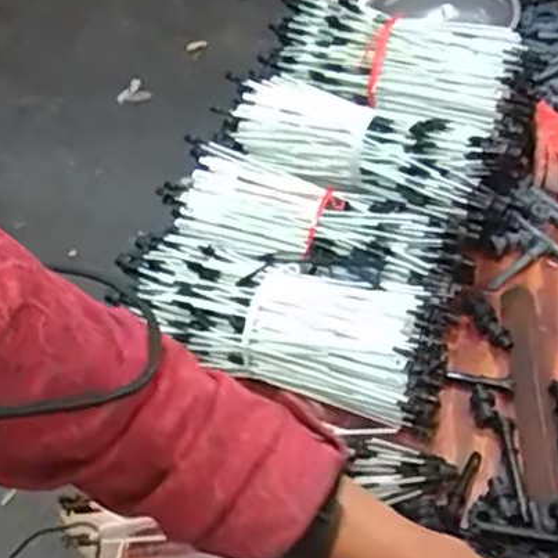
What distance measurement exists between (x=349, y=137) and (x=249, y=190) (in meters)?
0.12

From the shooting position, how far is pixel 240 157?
861mm

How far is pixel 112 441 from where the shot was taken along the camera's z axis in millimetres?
400

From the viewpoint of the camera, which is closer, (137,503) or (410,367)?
(137,503)

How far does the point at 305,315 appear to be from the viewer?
2.365 feet

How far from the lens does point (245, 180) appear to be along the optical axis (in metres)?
0.84

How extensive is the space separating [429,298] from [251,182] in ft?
0.80

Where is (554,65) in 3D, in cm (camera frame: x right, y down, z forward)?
(40.0, -31.0, 111.9)

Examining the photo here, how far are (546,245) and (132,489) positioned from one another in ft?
2.07

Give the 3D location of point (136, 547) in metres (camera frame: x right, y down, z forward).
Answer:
(-0.117, 0.219, 0.670)

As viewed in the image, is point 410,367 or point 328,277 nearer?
point 410,367

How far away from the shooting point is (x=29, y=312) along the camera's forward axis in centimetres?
33.3

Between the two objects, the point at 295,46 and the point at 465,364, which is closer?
the point at 465,364

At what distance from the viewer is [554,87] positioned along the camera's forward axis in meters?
1.11

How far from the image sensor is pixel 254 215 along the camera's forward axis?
83.0 cm

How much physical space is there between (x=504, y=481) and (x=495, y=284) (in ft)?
0.81

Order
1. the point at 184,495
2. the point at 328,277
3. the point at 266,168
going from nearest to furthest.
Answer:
the point at 184,495 < the point at 328,277 < the point at 266,168

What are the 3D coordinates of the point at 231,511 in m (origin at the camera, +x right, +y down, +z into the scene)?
(-0.024, 0.120, 0.421)

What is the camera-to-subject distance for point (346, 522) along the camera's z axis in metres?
0.43

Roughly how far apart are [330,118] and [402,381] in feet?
0.97

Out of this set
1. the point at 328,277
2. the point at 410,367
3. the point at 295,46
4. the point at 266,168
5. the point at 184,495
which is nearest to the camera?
the point at 184,495

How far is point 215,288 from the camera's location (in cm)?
75.5

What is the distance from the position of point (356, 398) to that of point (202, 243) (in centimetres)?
22.9
